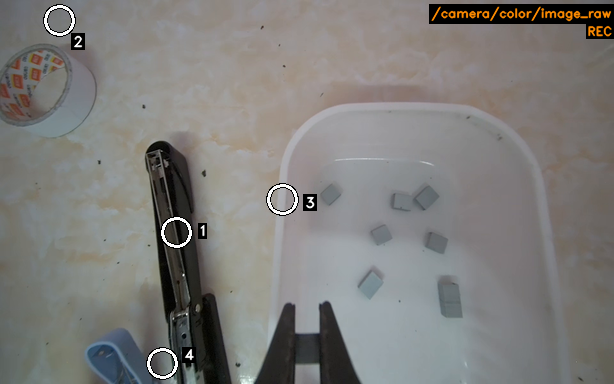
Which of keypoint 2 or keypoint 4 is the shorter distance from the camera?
keypoint 4
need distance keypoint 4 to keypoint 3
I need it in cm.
18.6
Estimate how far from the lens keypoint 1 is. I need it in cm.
18.3
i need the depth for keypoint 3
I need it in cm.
14.1
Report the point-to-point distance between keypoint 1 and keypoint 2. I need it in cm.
31.6
